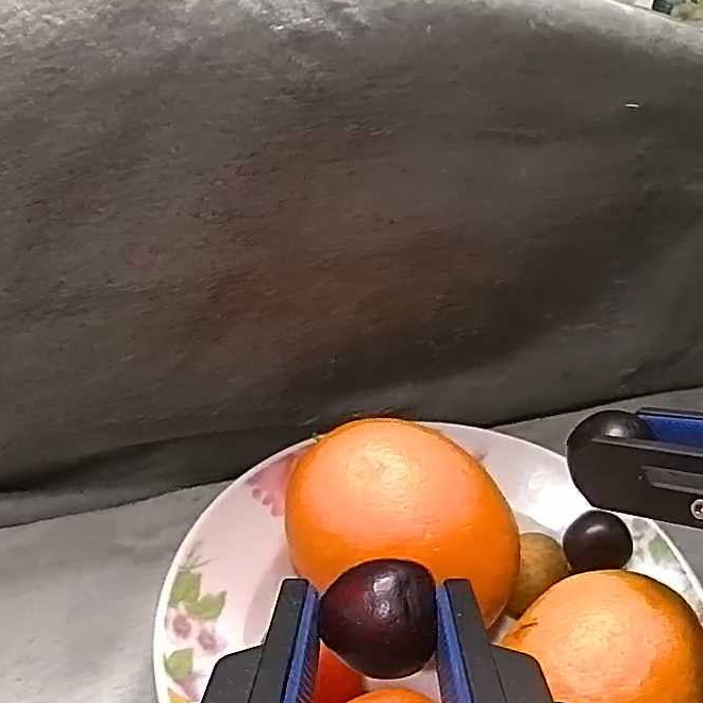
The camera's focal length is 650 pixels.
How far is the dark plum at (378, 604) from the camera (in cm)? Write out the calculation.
True size ≈ 2.2 cm
Edge pixels: (378, 559), (378, 679)
Size in pixels = 679 - 559 = 120 px
Distance = focal length · true size / size in pixels = 650 · 2.2 / 120 = 11.9 cm
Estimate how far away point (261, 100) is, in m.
0.162
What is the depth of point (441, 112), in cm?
18.9
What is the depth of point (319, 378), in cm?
24.1
